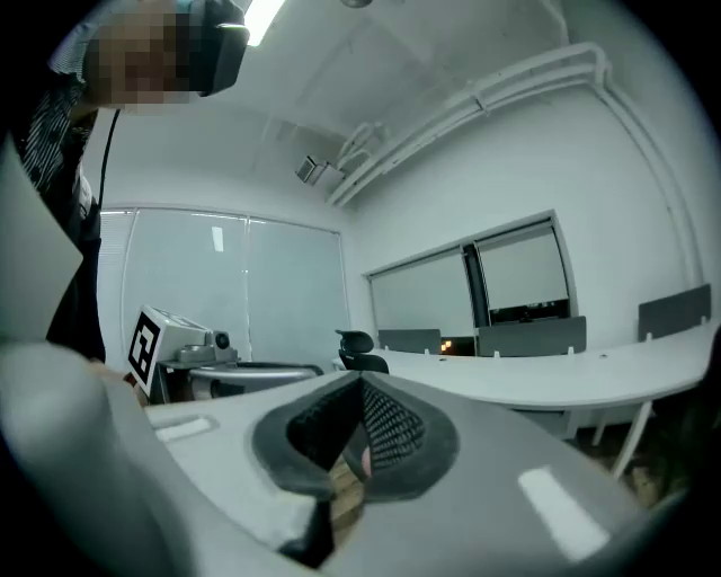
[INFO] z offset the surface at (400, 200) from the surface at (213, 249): 0.6 m
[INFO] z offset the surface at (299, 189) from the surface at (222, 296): 0.7 m
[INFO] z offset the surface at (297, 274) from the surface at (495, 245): 0.5 m
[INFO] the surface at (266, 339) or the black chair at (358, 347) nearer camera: The black chair at (358, 347)
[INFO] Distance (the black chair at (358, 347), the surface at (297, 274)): 1.1 m
